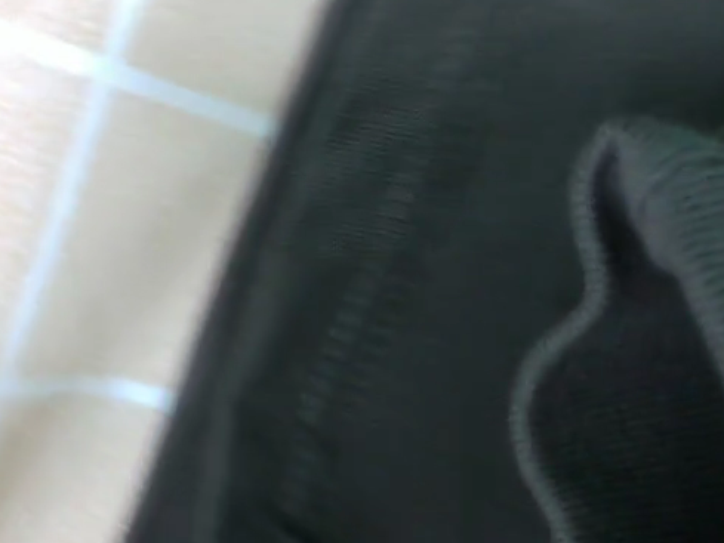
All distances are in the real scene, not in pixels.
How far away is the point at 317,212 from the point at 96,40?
38 mm

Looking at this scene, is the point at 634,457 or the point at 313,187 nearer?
the point at 634,457

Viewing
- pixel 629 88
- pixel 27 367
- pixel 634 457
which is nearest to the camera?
pixel 634 457

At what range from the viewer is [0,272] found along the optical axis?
0.159m

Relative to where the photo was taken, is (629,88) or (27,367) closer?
(27,367)

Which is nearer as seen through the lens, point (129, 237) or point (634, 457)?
point (634, 457)

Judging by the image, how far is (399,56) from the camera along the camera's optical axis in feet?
0.598

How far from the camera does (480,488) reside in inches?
7.70

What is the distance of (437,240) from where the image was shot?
0.615ft

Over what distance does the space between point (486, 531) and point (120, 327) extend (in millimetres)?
65

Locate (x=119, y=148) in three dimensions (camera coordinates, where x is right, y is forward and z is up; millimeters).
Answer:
(-30, 164, 15)

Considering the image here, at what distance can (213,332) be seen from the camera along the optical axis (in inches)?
6.95

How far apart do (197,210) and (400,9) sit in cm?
3.8

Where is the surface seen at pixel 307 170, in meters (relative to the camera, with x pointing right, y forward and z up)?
(-0.007, 0.179, 0.013)

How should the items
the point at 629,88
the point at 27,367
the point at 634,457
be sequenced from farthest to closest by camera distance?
1. the point at 629,88
2. the point at 27,367
3. the point at 634,457

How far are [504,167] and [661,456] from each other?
0.073 meters

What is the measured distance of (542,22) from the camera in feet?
0.629

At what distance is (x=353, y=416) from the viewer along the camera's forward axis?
18.6 cm

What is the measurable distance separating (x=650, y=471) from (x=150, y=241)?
0.239ft

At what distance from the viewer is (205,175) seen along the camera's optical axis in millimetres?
171

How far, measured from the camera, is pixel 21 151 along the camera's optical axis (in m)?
0.157

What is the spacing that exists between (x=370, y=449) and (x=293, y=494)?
1.3 cm

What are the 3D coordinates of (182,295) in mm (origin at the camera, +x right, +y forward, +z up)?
(-23, 173, -3)
